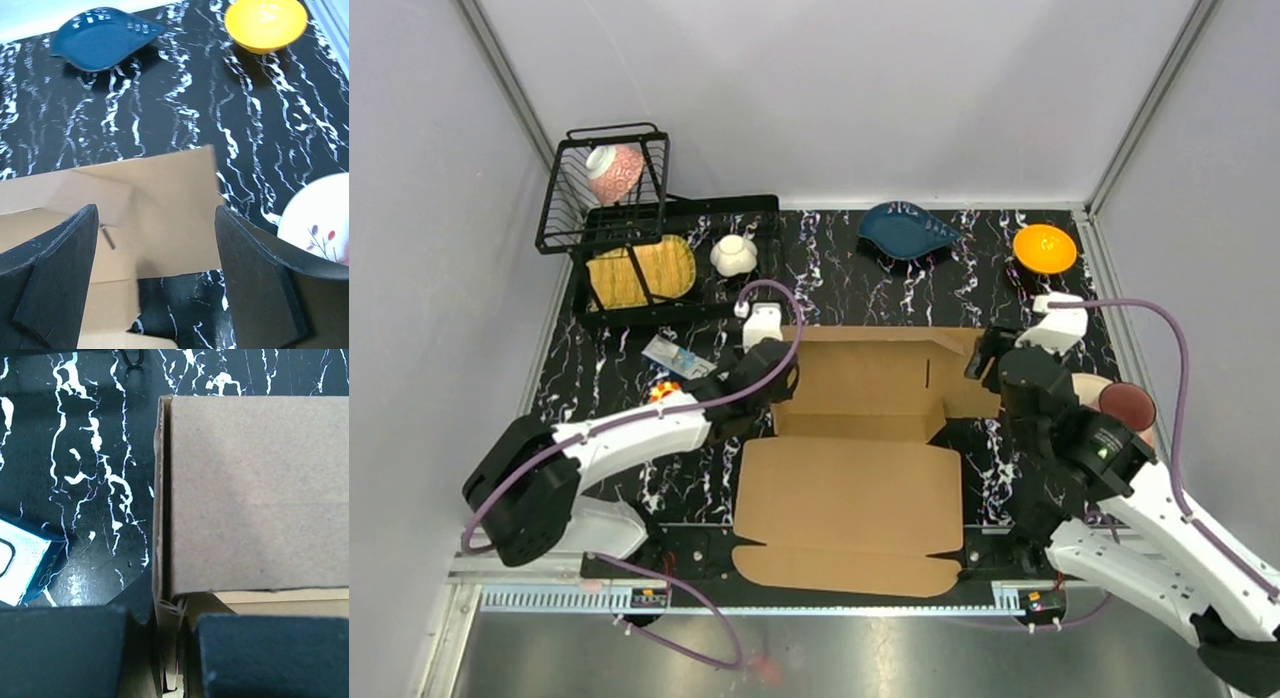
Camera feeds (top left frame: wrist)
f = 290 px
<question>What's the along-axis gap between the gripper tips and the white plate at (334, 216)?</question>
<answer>11.4 centimeters.</answer>
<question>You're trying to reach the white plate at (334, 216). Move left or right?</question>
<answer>Right.</answer>
